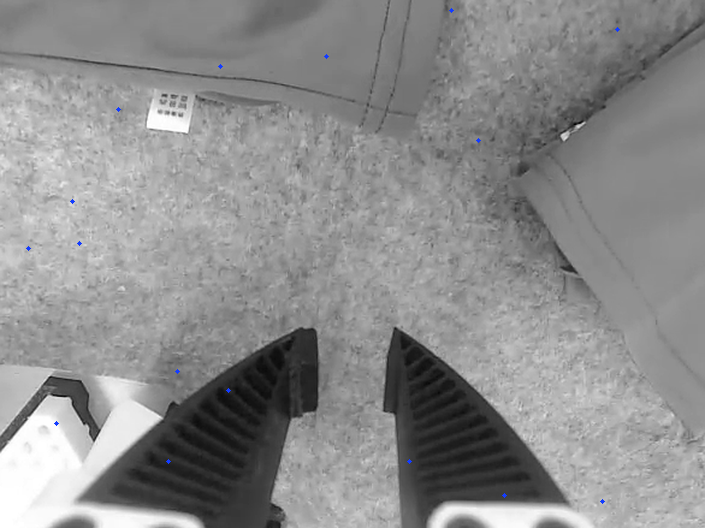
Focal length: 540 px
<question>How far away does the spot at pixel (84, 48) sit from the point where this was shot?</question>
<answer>7 inches.</answer>
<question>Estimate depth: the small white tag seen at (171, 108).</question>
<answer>8 inches.</answer>
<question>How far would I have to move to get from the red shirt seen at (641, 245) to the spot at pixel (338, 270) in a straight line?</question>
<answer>5 inches.</answer>
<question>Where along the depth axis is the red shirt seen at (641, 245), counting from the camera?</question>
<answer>8 inches.</answer>
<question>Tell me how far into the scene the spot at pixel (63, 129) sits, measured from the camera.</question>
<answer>8 inches.</answer>
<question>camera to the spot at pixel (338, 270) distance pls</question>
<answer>9 inches.</answer>
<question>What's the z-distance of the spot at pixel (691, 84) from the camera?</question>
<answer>8 inches.</answer>
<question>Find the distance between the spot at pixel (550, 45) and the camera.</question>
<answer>8 inches.</answer>
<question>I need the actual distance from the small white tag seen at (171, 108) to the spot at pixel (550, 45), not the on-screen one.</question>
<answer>6 inches.</answer>
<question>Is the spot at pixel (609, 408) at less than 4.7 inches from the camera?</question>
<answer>No.</answer>
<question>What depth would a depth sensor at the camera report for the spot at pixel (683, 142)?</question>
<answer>8 inches.</answer>
